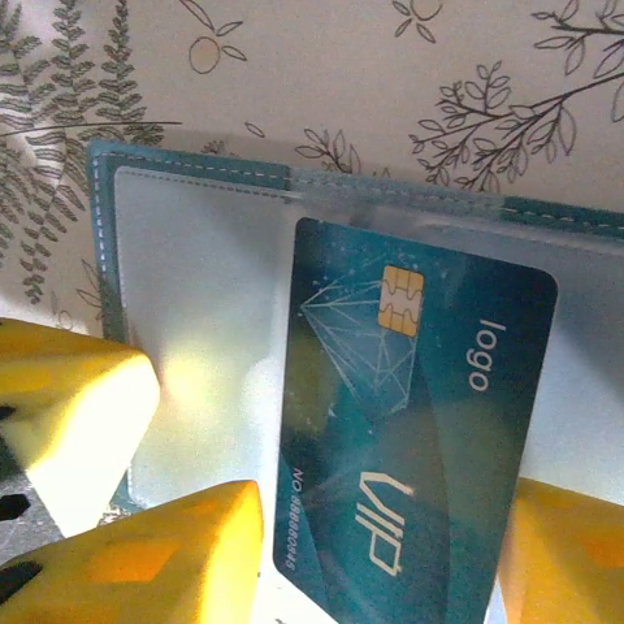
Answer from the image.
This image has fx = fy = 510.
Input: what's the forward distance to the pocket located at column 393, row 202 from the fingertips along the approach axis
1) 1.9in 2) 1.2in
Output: 2
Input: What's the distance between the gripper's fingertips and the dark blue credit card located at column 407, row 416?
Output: 0.7in
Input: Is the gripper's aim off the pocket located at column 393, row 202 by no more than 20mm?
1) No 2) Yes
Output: 1
